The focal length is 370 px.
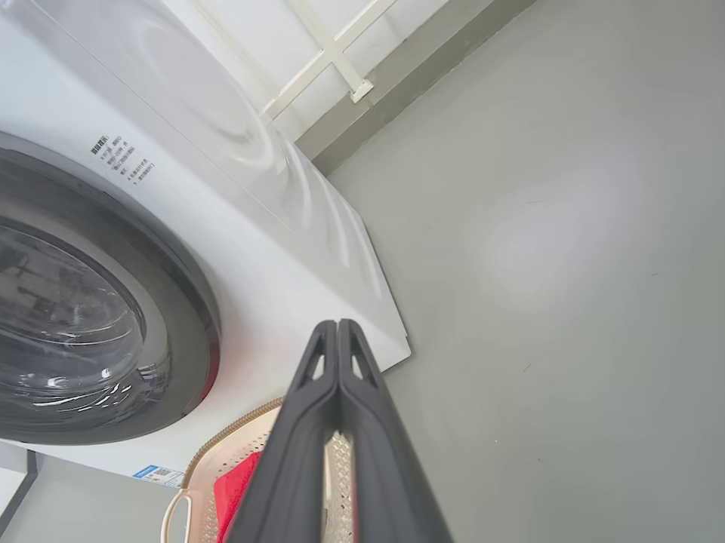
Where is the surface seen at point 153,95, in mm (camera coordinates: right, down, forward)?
(-216, -182, 374)

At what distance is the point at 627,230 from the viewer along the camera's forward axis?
1.774ft

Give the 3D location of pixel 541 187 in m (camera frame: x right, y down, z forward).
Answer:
(0.305, -0.144, 0.683)

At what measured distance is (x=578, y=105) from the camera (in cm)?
75.0

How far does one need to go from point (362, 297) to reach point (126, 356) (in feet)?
1.17

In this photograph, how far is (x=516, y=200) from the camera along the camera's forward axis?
2.299 ft

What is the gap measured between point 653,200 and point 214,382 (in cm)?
65.8

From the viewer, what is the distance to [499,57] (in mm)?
1038

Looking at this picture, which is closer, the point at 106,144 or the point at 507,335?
the point at 106,144

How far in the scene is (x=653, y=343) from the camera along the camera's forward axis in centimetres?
43.7

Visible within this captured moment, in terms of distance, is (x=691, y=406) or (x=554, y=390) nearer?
(x=691, y=406)

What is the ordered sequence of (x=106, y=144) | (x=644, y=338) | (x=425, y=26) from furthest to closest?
(x=425, y=26) > (x=644, y=338) > (x=106, y=144)

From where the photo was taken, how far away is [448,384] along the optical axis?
1.829ft

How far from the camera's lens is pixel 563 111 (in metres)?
0.76

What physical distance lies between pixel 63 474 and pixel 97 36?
1.64 m

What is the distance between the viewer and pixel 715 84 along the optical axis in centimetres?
59.4

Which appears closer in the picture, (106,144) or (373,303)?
(106,144)

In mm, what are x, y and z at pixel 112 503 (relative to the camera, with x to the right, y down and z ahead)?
(-710, 659, 924)

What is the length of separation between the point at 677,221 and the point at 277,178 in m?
0.54

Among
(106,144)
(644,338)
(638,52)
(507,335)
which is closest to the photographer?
(106,144)

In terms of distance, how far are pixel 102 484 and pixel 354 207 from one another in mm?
1155

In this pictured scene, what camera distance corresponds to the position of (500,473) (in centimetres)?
44.3

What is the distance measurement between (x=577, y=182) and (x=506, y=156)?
0.18m
